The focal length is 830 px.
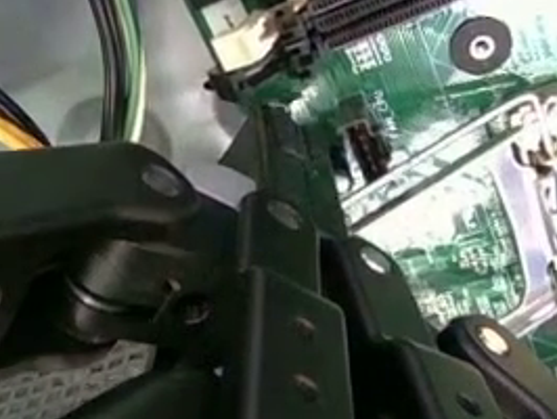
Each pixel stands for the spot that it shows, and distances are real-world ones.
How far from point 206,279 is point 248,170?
3.3 centimetres

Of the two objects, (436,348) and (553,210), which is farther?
(553,210)

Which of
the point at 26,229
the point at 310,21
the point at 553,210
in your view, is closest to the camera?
the point at 26,229

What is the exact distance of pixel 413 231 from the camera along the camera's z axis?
19.0 cm

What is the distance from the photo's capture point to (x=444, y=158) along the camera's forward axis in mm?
178

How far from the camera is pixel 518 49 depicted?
0.167 m

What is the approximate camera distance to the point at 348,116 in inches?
6.81

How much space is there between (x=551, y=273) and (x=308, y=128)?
0.063m

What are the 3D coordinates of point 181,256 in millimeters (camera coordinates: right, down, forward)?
(-13, 6, 110)

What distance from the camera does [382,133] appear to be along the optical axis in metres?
0.176

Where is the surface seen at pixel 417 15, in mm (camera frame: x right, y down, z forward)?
(27, -37, 163)

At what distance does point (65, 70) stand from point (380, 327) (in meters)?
0.102

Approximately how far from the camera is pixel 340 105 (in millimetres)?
173

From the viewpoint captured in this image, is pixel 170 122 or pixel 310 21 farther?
pixel 170 122

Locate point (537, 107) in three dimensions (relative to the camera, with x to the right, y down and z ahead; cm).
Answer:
(5.1, -2.0, 16.9)

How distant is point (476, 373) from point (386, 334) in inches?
0.49

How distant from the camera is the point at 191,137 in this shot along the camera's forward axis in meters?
0.188

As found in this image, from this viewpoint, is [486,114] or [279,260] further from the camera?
[486,114]

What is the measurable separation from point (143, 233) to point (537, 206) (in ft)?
0.333

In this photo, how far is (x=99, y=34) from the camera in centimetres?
17.5

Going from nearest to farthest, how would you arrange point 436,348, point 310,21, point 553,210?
point 436,348 < point 310,21 < point 553,210

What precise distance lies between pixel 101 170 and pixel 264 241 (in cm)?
2.4

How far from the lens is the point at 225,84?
0.512 feet
